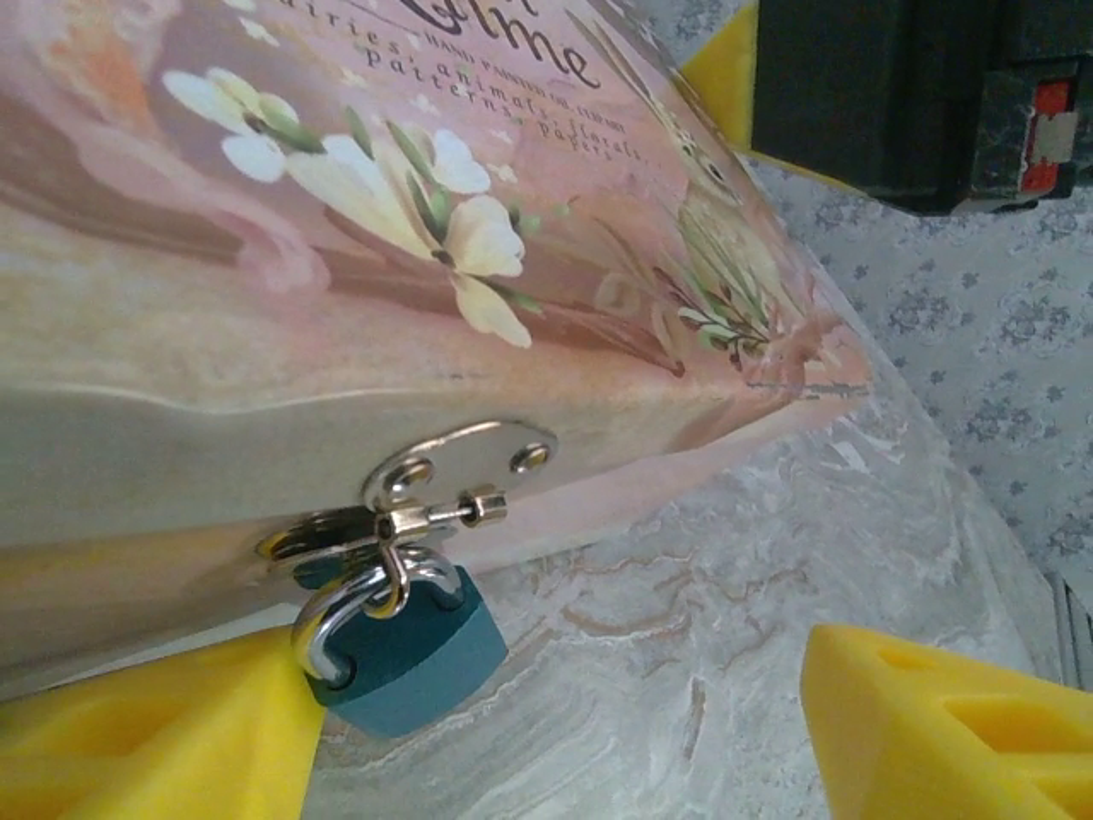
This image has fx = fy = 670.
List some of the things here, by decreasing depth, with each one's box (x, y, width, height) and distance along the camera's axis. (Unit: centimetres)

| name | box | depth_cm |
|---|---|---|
| teal padlock | [295, 548, 212, 190] | 8.0 |
| pink floral box | [0, 0, 869, 671] | 5.0 |

